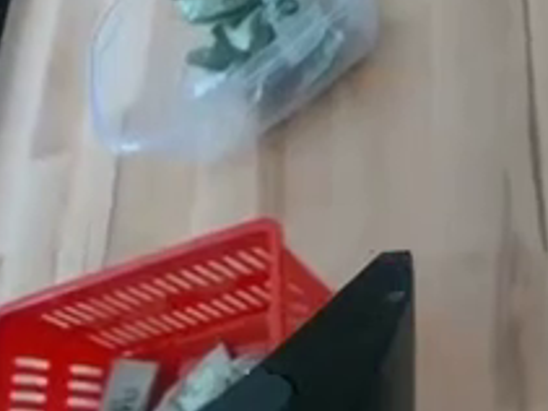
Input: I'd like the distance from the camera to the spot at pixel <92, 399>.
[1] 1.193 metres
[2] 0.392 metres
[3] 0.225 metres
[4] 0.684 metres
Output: 2
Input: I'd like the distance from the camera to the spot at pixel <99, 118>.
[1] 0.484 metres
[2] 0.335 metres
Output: 1
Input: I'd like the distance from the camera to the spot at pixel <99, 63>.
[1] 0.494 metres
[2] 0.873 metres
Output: 1
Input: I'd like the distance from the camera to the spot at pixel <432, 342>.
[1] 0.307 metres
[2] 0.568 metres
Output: 1
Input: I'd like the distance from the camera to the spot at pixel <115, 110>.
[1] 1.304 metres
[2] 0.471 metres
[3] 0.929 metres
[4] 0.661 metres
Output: 2
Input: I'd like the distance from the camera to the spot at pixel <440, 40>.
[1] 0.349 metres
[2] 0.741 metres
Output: 1
